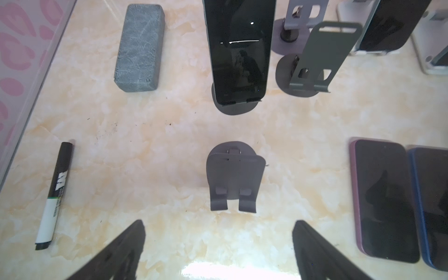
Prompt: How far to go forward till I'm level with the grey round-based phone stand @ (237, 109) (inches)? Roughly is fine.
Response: Looking down the gripper's axis, the fingertips are behind the grey round-based phone stand @ (237, 109) by 8 in.

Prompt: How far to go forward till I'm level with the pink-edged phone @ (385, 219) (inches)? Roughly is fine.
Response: Looking down the gripper's axis, the fingertips are behind the pink-edged phone @ (385, 219) by 3 in.

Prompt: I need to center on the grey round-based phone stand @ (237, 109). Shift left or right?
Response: For alignment with the grey round-based phone stand @ (237, 109), the direction of travel is right.

